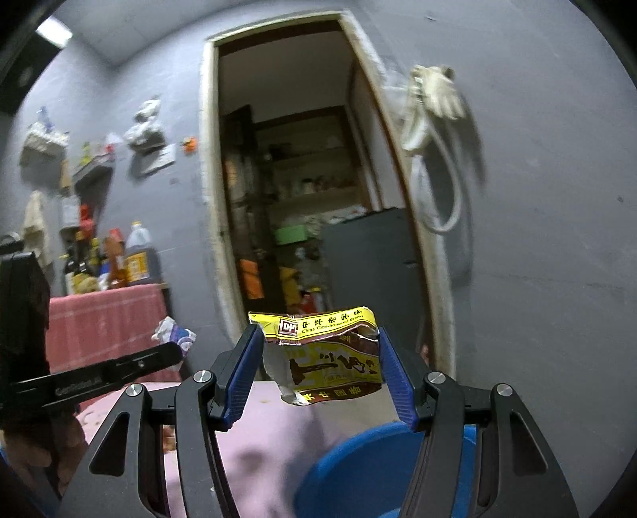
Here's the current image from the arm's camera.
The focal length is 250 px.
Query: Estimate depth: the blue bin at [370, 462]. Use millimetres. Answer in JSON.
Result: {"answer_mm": 304}
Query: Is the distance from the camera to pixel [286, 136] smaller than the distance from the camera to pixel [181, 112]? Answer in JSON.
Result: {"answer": false}
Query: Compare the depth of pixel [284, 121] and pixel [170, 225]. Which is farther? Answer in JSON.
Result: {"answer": "pixel [284, 121]"}
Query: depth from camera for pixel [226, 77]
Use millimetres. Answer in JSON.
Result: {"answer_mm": 1245}
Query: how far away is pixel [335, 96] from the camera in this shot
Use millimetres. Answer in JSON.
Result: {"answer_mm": 1826}
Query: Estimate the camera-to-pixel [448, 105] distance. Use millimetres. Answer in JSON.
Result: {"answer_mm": 471}
